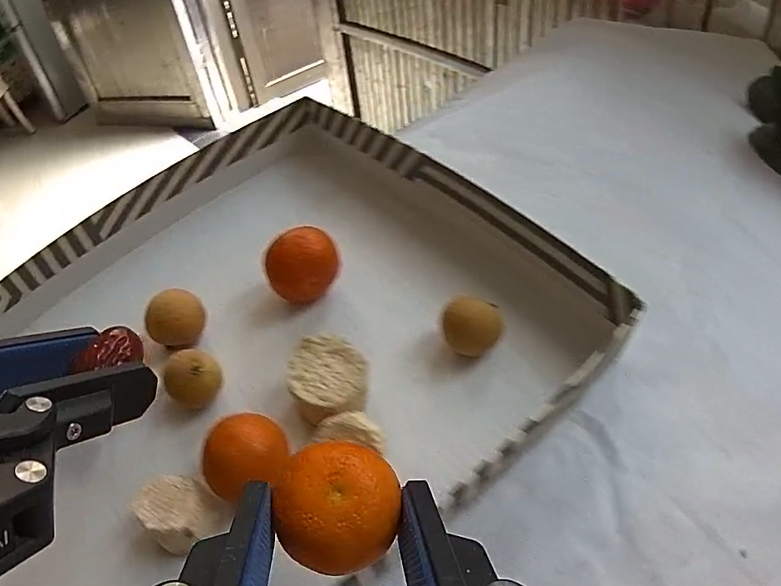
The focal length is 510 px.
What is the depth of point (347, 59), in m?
1.006
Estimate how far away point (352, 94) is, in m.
1.090
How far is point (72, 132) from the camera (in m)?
2.124
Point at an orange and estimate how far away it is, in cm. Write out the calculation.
Position in the image: (338, 495)
Edges: (336, 441), (336, 574)
Size in the image = 574 - 441 = 133 px
Actual size ≈ 3.1 cm
Distance from the camera = focal length * actual size / size in the image = 510 * 3.1 / 133 = 11.9 cm
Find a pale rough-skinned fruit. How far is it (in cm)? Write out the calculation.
Position in the image: (190, 375)
Edges: (166, 365), (218, 391)
Size in the image = sqrt((218 - 166)^2 + (391 - 365)^2) = 58 px
Actual size ≈ 2.4 cm
Distance from the camera = focal length * actual size / size in the image = 510 * 2.4 / 58 = 21.1 cm
